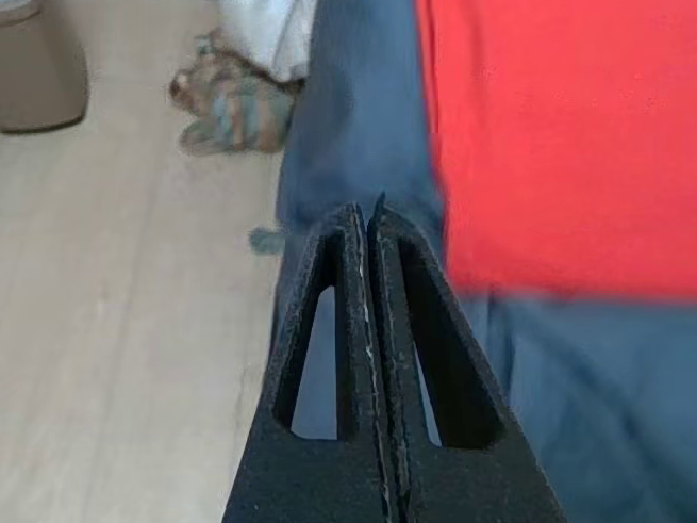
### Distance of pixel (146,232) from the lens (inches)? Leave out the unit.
48.2

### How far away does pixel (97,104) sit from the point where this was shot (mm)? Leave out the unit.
1324

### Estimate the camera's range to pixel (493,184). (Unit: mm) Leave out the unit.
527

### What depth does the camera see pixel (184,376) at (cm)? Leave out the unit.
112.9

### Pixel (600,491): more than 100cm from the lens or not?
no

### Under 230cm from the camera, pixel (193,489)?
yes

